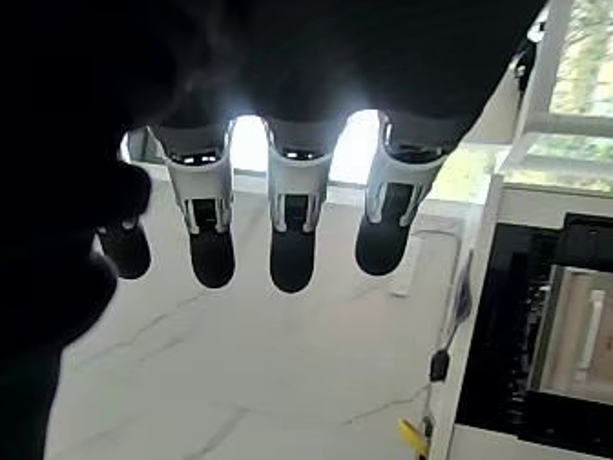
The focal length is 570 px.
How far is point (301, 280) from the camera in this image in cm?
18.8

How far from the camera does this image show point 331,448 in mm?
2051

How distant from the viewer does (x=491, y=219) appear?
1594 mm

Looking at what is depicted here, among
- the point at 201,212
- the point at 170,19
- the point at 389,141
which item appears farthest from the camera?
the point at 201,212

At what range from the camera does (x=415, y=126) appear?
108 mm

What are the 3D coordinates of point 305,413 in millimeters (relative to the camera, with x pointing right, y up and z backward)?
(3, -692, -2086)

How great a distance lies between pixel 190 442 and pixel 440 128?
7.315 feet

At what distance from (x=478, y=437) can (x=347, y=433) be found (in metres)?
0.645

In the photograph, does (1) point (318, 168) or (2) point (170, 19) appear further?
(1) point (318, 168)

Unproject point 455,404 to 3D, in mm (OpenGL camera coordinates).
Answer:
(395, -463, -1508)

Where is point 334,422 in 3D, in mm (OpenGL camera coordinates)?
(112, -719, -2068)

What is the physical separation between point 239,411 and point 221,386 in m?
0.123

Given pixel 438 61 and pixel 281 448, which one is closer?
pixel 438 61

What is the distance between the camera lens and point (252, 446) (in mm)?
2086

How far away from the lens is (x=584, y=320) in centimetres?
128.2

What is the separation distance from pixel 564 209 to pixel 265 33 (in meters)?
1.675

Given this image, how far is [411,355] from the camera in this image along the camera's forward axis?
2.076 m

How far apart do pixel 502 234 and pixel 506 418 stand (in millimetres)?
489

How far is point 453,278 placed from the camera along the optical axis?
6.818 feet

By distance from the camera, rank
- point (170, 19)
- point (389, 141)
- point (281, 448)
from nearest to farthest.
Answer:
point (170, 19) → point (389, 141) → point (281, 448)

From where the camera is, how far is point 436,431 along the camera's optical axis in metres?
1.508

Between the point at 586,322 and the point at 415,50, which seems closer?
the point at 415,50
